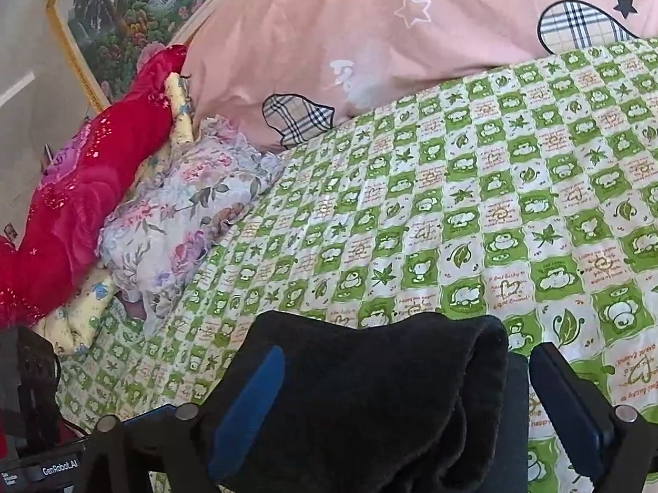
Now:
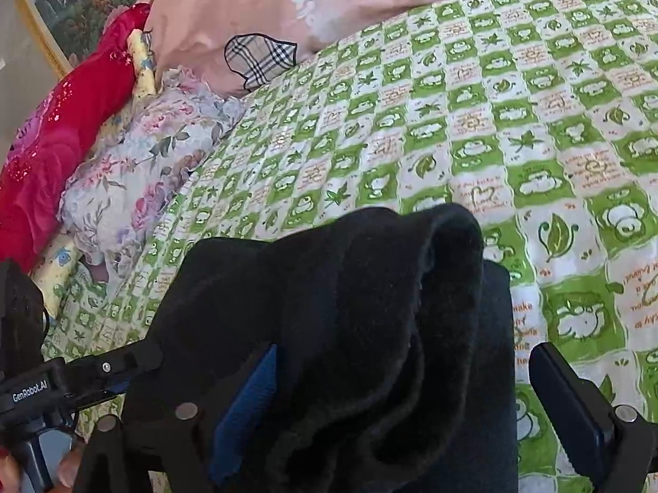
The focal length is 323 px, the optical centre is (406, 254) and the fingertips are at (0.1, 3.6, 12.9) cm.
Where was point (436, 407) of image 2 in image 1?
[475, 452]
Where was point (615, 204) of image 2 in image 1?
[615, 301]
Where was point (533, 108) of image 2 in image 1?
[554, 200]
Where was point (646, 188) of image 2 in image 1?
[642, 286]
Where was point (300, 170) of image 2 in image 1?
[345, 243]
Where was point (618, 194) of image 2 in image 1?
[618, 292]
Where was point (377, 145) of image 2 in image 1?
[417, 230]
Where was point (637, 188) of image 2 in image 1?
[634, 286]
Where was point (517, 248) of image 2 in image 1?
[536, 336]
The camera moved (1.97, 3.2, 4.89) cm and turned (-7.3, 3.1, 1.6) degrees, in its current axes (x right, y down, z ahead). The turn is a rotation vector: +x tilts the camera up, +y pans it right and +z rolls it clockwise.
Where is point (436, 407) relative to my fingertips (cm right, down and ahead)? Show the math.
Same point in image 1: (475, 452)
Lens distortion: too large to triangulate
Depth ≈ 9.9 cm
Right of the camera ≈ 1.0 cm
Down from the camera ≈ 5.1 cm
From the fingertips = (right, down, depth) − fingertips = (1.0, 5.1, 9.9) − (0.1, 3.6, 12.9) = (0.9, 1.5, -3.0) cm
Between the fingers? maybe
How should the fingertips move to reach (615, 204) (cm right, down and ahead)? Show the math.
Same point in image 1: (615, 301)
Lens distortion: too large to triangulate
Depth ≈ 15.5 cm
Right of the camera ≈ 12.0 cm
Down from the camera ≈ -2.9 cm
From the fingertips = (right, down, depth) − fingertips = (12.0, -2.9, 15.5) − (0.1, 3.6, 12.9) = (11.9, -6.5, 2.6) cm
Between the fingers? no
